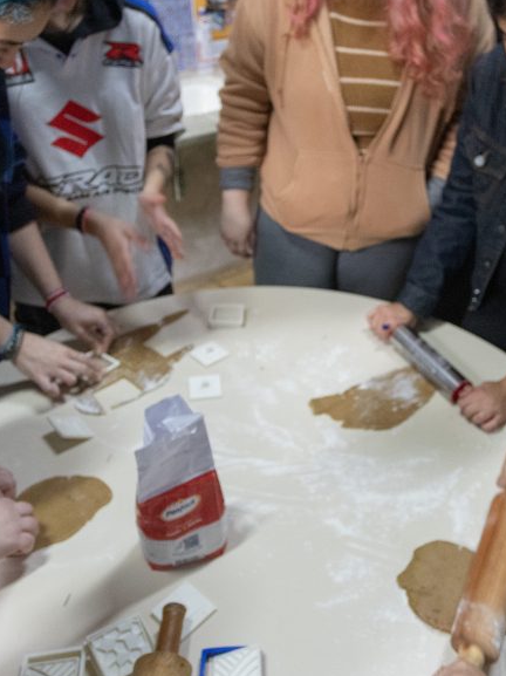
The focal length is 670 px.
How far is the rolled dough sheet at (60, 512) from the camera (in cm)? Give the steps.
Edge pixels: (35, 515), (111, 491)
Actual size ≈ 14.0 cm
Size in the image = sqrt((111 - 35)^2 + (515 - 491)^2) = 80 px
Depth = focal length * actual size / size in the image = 670 * 14.0 / 80 = 117.2 cm
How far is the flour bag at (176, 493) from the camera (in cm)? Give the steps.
Edge pixels: (160, 400), (191, 566)
Actual size ≈ 25.6 cm
Size in the image = sqrt((191 - 160)^2 + (566 - 400)^2) = 169 px
Depth = focal length * actual size / size in the image = 670 * 25.6 / 169 = 101.5 cm
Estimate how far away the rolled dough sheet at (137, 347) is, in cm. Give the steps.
Edge pixels: (111, 350), (186, 350)
Actual size ≈ 17.0 cm
Size in the image = 186 - 111 = 75 px
Depth = focal length * actual size / size in the image = 670 * 17.0 / 75 = 151.9 cm
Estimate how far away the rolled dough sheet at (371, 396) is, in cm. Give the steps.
Edge pixels: (313, 415), (421, 377)
Actual size ≈ 23.9 cm
Size in the image = sqrt((421 - 313)^2 + (415 - 377)^2) = 114 px
Depth = focal length * actual size / size in the image = 670 * 23.9 / 114 = 140.5 cm
